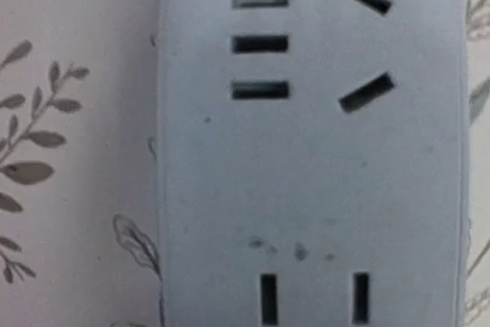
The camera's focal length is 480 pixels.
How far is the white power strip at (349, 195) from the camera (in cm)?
6.6
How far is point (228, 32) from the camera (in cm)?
6.2
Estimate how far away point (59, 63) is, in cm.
9.3
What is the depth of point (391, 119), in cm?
6.3
